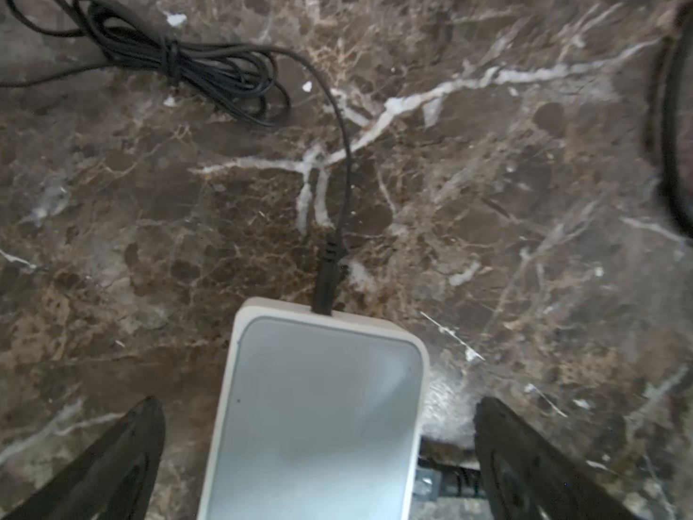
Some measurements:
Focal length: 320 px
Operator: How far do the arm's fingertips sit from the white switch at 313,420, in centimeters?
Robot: 1.3 cm
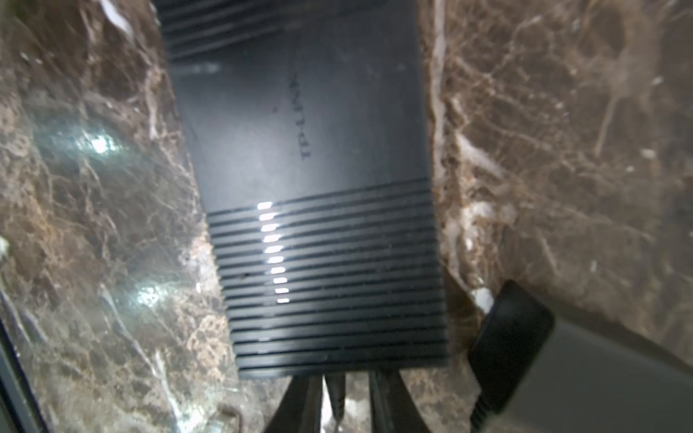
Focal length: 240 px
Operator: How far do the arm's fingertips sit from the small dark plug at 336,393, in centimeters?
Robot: 1.3 cm
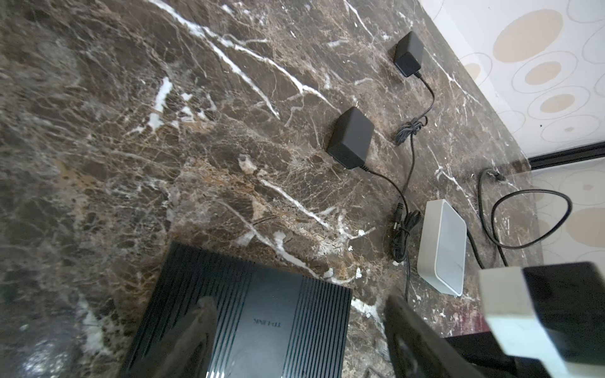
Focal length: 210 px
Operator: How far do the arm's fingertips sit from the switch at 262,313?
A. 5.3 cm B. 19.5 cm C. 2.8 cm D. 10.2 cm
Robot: A.
